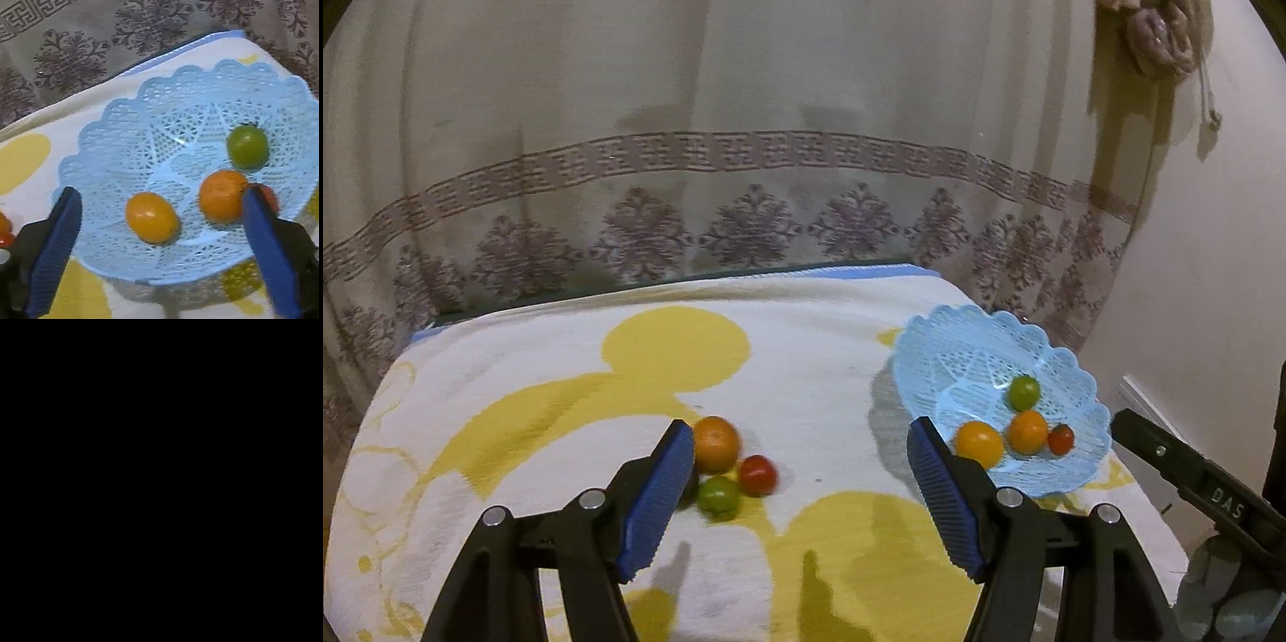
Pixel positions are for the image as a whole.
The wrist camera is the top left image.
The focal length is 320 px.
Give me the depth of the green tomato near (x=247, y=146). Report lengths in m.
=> 0.238
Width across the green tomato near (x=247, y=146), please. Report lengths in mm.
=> 34
